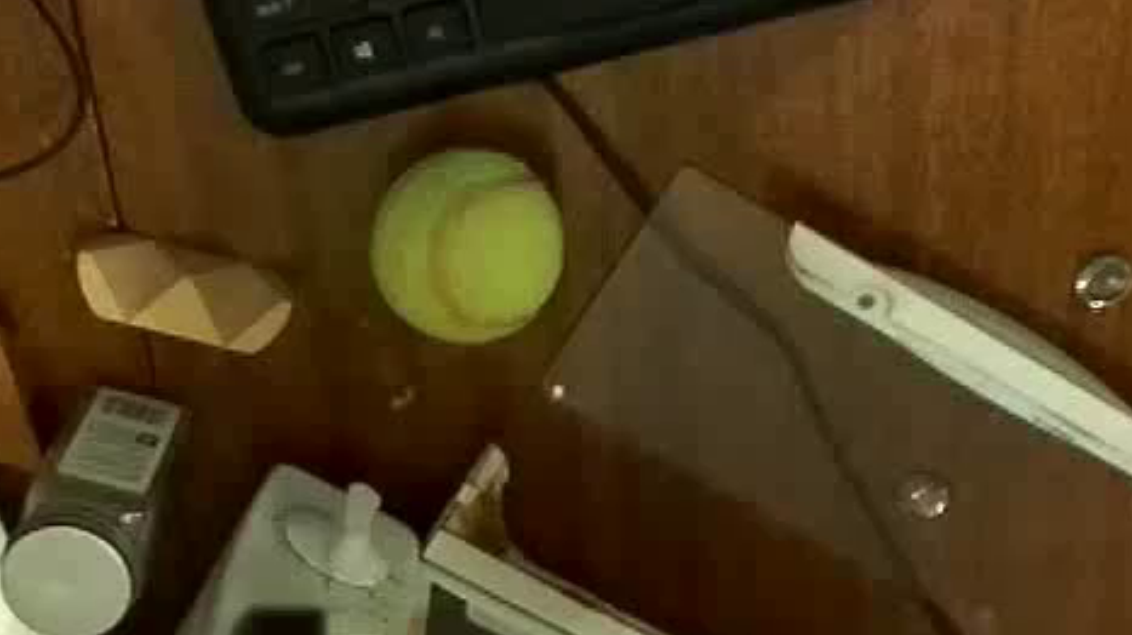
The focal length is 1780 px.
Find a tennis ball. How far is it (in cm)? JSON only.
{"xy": [473, 224], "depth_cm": 56.1}
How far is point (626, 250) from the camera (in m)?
0.62
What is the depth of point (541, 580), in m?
0.65
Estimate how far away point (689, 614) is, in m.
0.69
